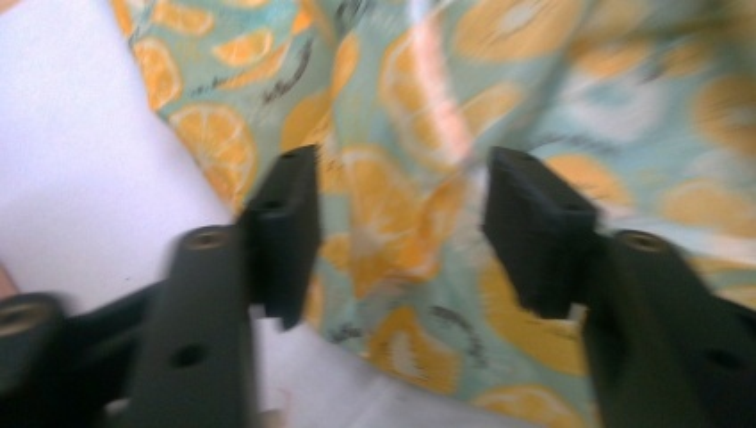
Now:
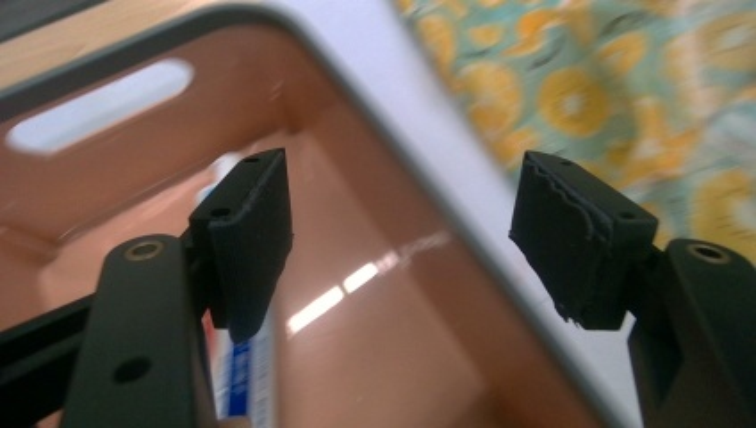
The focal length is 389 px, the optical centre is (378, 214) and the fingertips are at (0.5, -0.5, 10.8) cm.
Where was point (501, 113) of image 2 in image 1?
[227, 178]
